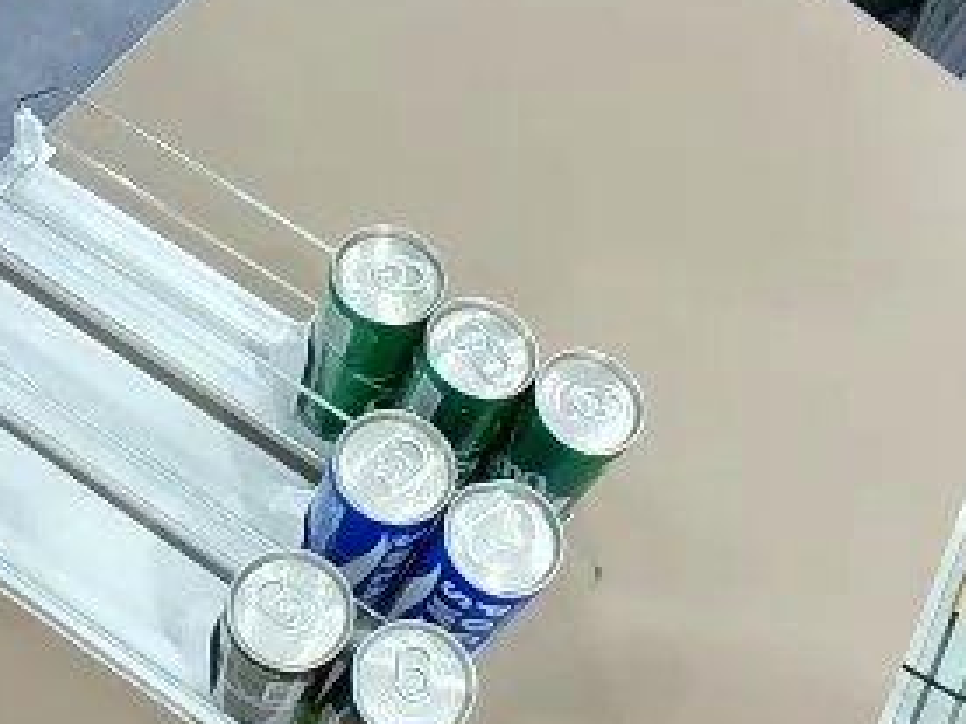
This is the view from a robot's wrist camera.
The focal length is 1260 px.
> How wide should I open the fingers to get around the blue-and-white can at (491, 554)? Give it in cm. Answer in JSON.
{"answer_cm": 4.7}
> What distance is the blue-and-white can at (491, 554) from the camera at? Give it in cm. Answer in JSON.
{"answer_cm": 50.4}
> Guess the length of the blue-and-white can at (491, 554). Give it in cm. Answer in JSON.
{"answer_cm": 7.0}
